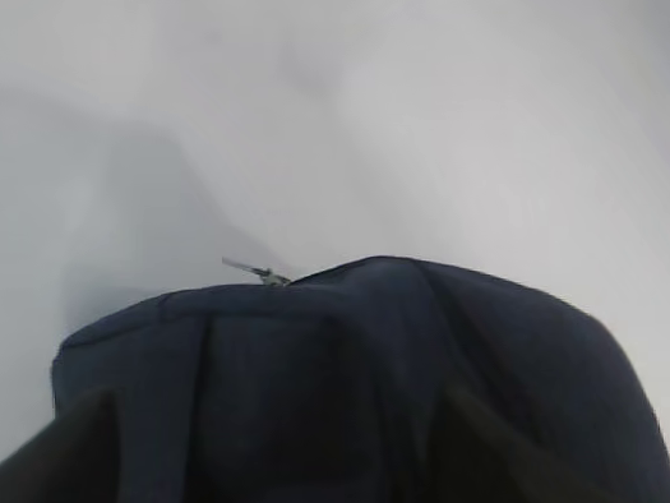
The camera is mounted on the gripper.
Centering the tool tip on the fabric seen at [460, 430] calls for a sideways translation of 30 mm right.
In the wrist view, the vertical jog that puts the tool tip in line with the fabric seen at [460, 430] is 11 mm up.
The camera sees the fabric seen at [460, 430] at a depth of 103 mm.
